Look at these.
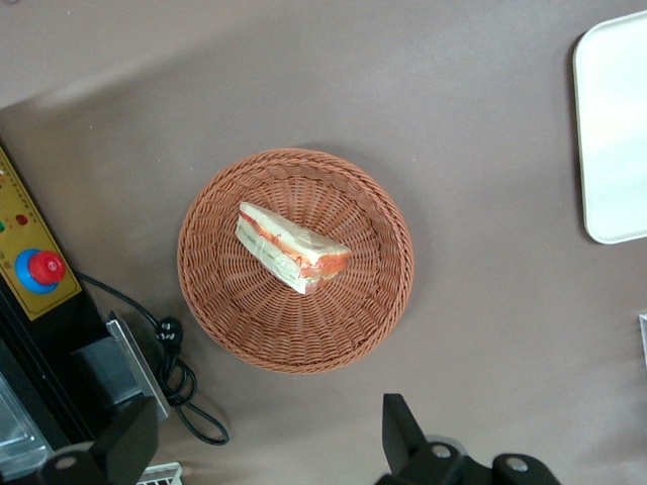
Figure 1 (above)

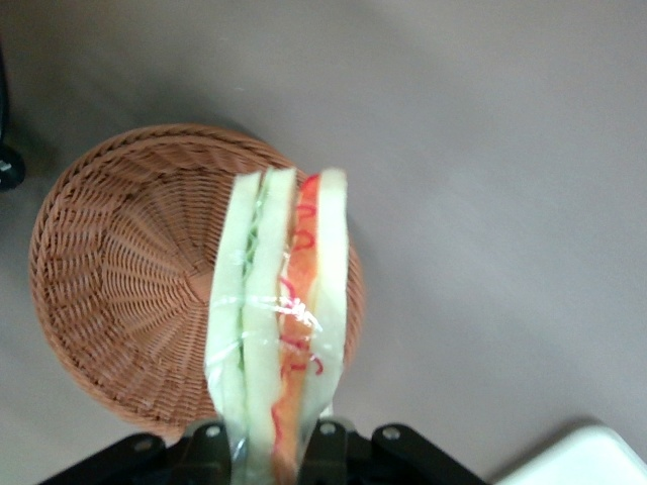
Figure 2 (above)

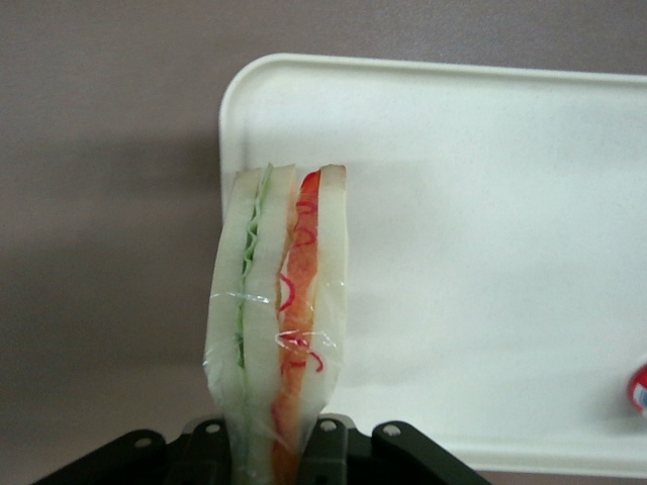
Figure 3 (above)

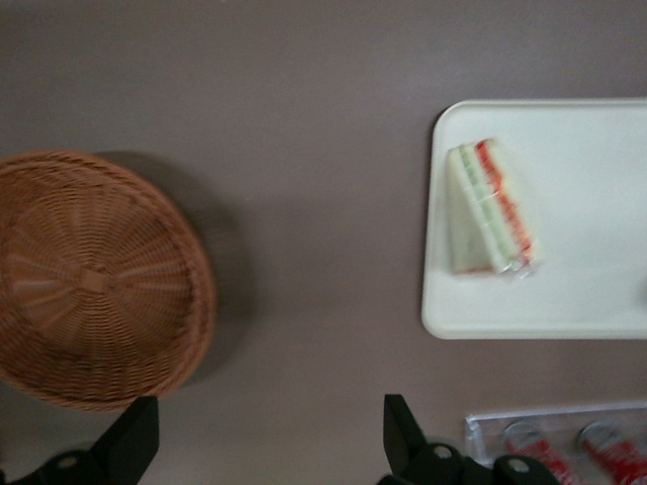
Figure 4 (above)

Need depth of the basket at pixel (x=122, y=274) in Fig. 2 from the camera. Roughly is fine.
approximately 362 millimetres
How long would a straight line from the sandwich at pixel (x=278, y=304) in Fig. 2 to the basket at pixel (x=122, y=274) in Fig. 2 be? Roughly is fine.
approximately 294 millimetres
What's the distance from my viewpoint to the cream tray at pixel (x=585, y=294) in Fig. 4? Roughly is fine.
approximately 451 millimetres
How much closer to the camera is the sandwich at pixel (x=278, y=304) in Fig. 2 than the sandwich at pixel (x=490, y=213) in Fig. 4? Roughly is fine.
225 millimetres
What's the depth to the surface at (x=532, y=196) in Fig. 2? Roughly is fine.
approximately 355 millimetres
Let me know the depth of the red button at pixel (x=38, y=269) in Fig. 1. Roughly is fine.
approximately 460 millimetres
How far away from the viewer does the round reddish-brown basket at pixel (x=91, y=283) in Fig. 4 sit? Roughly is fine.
approximately 448 millimetres
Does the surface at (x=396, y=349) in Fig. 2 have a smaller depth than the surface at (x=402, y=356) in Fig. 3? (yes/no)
no
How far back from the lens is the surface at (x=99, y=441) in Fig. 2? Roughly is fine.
approximately 430 millimetres
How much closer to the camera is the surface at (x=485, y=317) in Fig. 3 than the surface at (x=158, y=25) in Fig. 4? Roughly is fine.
144 millimetres
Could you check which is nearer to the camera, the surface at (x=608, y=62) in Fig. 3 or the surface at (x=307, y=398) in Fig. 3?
the surface at (x=307, y=398) in Fig. 3
